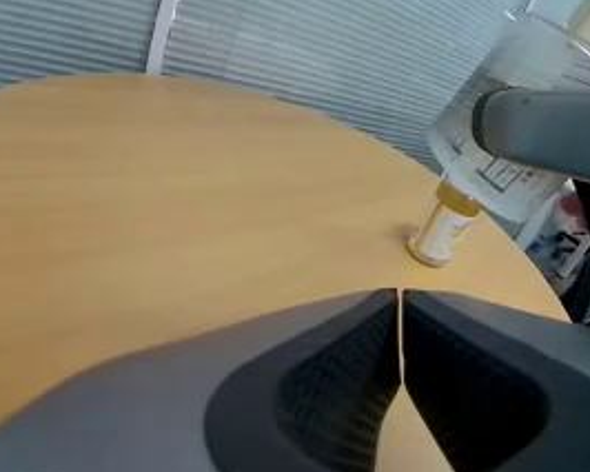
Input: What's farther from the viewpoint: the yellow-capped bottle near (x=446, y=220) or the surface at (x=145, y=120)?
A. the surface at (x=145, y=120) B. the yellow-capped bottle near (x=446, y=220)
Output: A.
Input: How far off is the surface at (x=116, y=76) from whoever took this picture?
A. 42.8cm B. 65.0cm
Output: B.
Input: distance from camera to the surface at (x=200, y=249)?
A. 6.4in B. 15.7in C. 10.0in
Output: B.
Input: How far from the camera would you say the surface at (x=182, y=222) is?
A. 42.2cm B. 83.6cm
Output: A.
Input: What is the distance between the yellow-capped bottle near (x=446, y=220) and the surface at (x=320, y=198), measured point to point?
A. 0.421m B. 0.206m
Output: B.
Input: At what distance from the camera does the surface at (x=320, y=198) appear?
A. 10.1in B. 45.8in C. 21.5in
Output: C.
